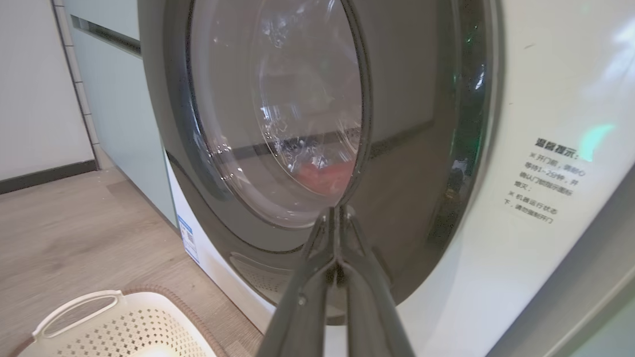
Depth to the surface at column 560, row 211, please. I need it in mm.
147 mm
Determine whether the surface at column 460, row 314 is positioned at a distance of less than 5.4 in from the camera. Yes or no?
no
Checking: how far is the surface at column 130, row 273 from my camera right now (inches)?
26.7 in
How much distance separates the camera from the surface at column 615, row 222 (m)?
0.137 m
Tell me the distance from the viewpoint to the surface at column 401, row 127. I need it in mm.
153 mm
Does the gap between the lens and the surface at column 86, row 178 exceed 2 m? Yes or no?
no
